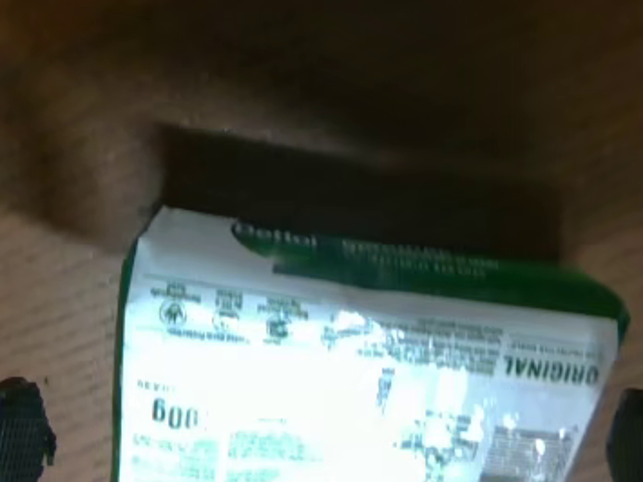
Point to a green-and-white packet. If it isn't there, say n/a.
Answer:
column 359, row 377
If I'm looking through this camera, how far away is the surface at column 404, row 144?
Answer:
The depth is 0.117 meters.
